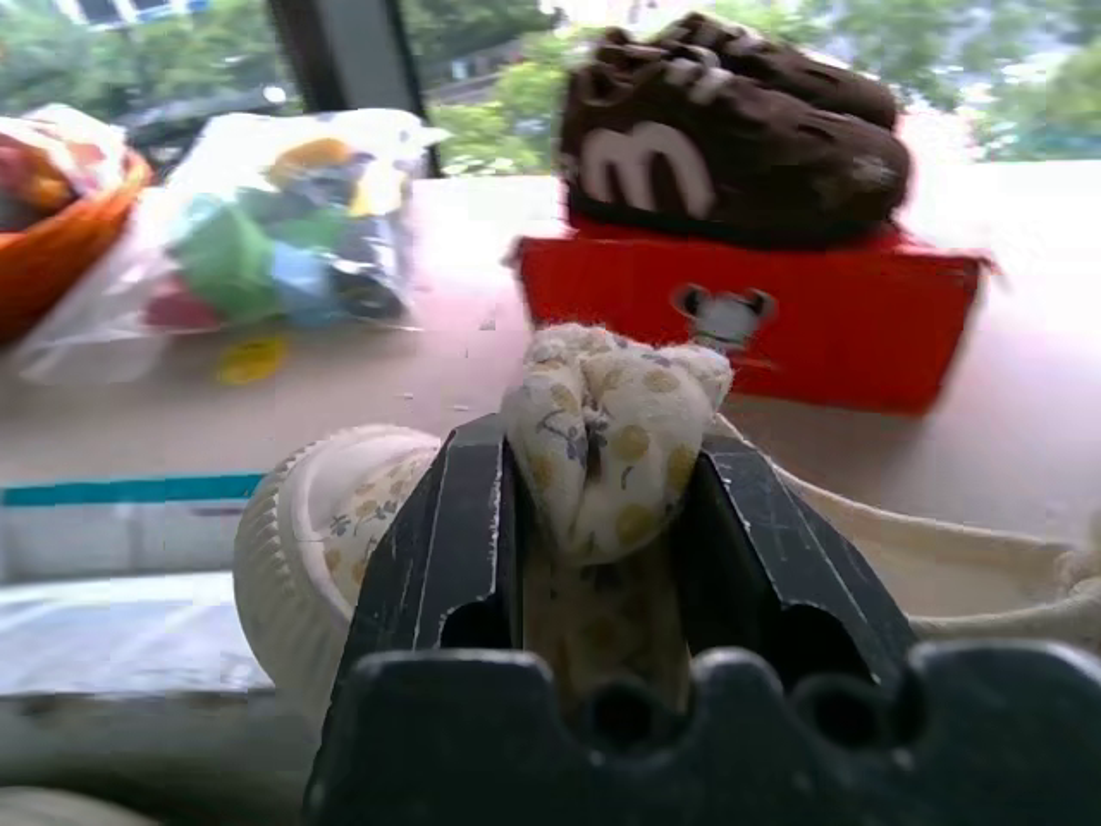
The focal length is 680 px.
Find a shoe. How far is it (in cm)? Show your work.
Location: (716, 181)
Edge pixels: (564, 119), (908, 178)
Apparent size = √((908 − 564)² + (178 − 119)²) = 349 px
Actual size ≈ 15.0 cm
Distance = focal length × actual size ÷ apparent size = 680 × 15.0 ÷ 349 = 29.2 cm
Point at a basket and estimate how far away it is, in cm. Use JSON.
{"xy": [43, 258], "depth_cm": 46.1}
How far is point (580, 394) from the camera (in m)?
0.086
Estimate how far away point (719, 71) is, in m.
0.285
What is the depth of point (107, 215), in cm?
48.5
